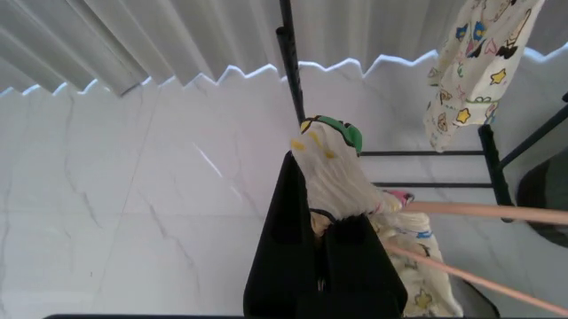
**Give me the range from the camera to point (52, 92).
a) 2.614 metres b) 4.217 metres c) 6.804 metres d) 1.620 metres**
d)

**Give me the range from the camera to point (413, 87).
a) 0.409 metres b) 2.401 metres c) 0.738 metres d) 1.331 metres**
d)

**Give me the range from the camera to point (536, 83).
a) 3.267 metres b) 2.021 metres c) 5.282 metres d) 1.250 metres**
d)

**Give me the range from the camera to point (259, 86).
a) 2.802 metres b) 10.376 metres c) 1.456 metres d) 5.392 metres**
c)

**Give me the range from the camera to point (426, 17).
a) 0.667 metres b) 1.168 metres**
b)

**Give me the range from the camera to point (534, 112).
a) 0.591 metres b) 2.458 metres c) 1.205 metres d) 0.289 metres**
c)

